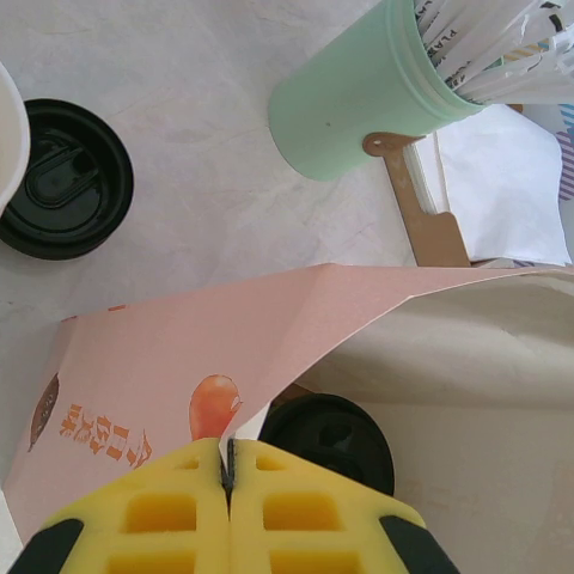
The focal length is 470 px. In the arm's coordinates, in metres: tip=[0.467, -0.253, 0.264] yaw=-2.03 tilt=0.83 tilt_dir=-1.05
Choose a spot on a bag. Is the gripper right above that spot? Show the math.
Bag: pixel (208, 340)
Spot straight below the gripper: (140, 442)
Offset right in the image ~ 0.017 m
Offset up in the image ~ 0.029 m
Image right, in the arm's axes = (cos(yaw), sin(yaw)) = (cos(-2.03), sin(-2.03)) = (-0.443, -0.896)
Image up, in the arm's axes = (-sin(yaw), cos(yaw)) = (0.896, -0.443)
Move = offset right * image right + offset up * image up = 0.017 * (-0.443, -0.896) + 0.029 * (0.896, -0.443) = (0.018, -0.028) m
Target = tip + move = (0.467, -0.253) + (0.018, -0.028) = (0.485, -0.281) m
Length of the move = sqrt(0.018**2 + (-0.028)**2) = 0.033 m
Lined up (within 0.02 m)? 0.033 >= 0.02, so no
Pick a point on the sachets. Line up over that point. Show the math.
Sachets: pixel (501, 48)
Spot straight below the gripper: (140, 442)
Offset right in the image ~ 0.205 m
Offset up in the image ~ 0.204 m
Image right, in the arm's axes = (cos(yaw), sin(yaw)) = (cos(-2.03), sin(-2.03)) = (-0.443, -0.896)
Image up, in the arm's axes = (-sin(yaw), cos(yaw)) = (0.896, -0.443)
Move = offset right * image right + offset up * image up = 0.205 * (-0.443, -0.896) + 0.204 * (0.896, -0.443) = (0.092, -0.274) m
Target = tip + move = (0.467, -0.253) + (0.092, -0.274) = (0.559, -0.527) m
Length of the move = sqrt(0.092**2 + (-0.274)**2) = 0.289 m
Lined up already (within 0.02 m)? 0.289 >= 0.02, so no
